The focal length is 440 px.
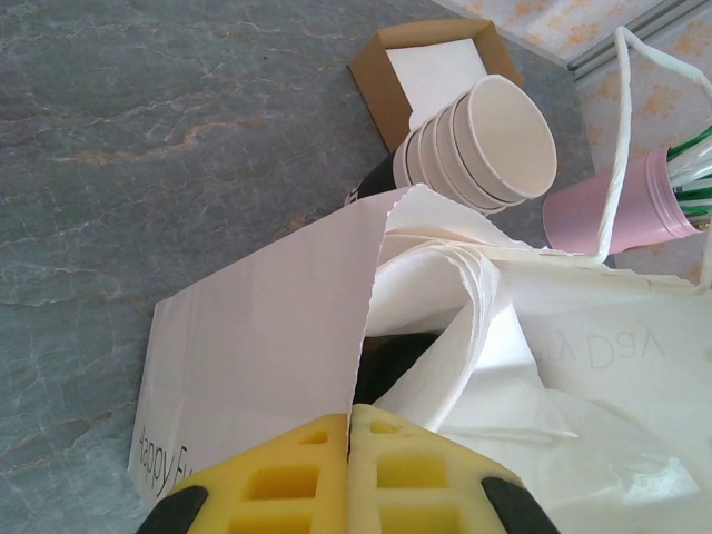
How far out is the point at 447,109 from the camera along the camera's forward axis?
0.30m

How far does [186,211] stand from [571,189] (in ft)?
1.65

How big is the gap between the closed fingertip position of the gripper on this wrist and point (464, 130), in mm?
230

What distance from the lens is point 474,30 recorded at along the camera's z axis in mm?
550

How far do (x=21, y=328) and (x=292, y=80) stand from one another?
12.21 inches

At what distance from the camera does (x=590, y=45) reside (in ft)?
2.52

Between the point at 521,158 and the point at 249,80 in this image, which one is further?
the point at 249,80

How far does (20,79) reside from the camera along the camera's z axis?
30.2 cm

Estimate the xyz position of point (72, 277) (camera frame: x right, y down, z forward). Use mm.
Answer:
(-186, 6, 291)

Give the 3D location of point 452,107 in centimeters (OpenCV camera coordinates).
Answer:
(6.8, -10.7, 29.0)

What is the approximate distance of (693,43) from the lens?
2.212 ft

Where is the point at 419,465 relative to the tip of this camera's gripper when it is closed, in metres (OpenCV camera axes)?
(0.010, -0.003, -0.023)

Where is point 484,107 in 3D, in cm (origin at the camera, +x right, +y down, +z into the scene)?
(9.2, -11.0, 29.8)

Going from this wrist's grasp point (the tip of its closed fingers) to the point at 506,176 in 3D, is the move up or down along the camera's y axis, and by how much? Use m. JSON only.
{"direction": "up", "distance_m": 0.101}

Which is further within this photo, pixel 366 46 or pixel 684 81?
pixel 684 81

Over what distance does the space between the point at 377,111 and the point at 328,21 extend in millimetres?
116

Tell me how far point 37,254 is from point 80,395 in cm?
9.6

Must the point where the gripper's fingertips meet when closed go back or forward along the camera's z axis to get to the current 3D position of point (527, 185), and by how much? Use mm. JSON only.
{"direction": "forward", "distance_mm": 213}

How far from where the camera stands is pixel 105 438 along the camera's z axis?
0.28 meters

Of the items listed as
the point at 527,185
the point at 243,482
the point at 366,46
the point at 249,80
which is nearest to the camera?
the point at 243,482

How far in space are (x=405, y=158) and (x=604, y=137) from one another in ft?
2.08

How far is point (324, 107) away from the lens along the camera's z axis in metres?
0.44

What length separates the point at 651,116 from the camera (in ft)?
2.36

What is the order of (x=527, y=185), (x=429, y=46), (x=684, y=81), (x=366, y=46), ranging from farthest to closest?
(x=684, y=81), (x=429, y=46), (x=366, y=46), (x=527, y=185)

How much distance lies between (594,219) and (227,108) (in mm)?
458

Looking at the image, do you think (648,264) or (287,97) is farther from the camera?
(648,264)

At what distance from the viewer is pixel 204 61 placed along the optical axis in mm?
381
